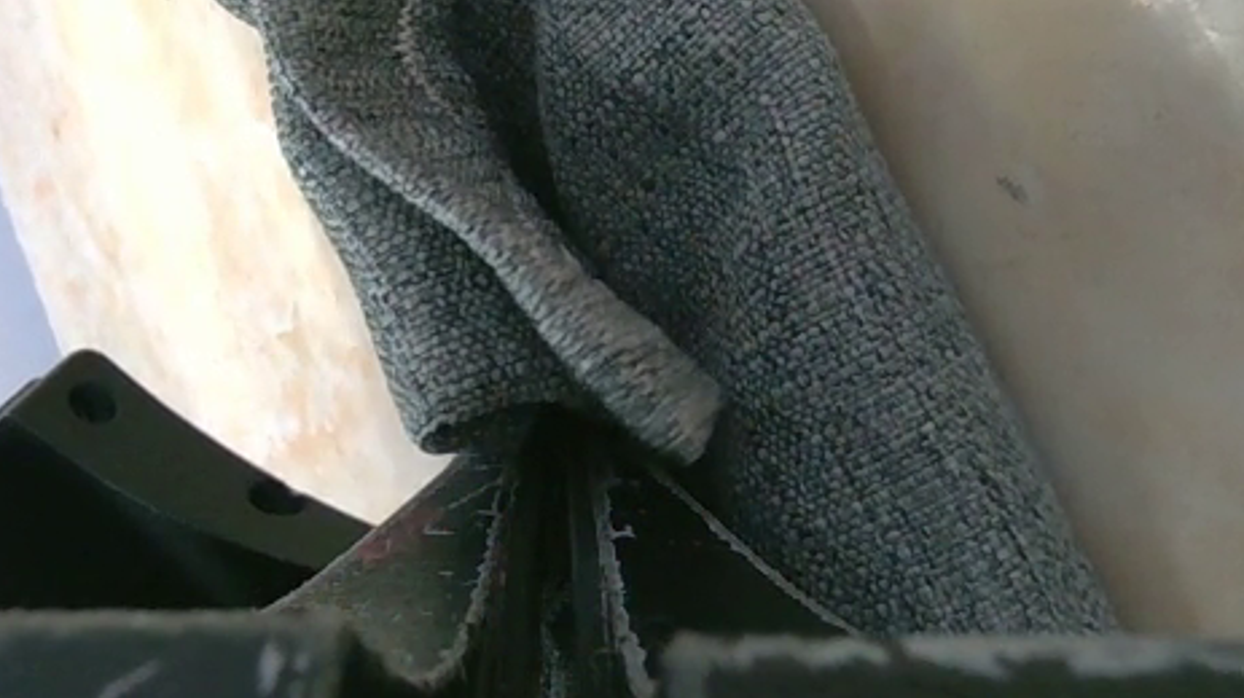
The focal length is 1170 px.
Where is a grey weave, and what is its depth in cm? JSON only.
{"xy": [573, 132], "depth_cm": 12.7}
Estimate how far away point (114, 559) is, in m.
0.174
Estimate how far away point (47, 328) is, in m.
0.732
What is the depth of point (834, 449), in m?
0.114
